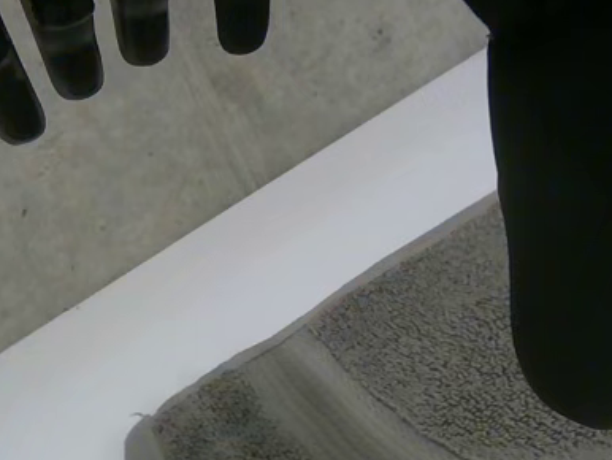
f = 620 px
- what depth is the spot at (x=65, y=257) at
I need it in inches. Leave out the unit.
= 23.0
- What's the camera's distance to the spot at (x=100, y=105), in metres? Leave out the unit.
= 0.584
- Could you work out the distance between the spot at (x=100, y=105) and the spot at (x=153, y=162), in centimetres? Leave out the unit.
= 7.1
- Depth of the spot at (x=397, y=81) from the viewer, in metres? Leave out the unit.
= 0.732
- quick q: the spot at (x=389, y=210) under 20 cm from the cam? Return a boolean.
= false
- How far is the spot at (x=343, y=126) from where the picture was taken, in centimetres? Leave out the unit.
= 70.7
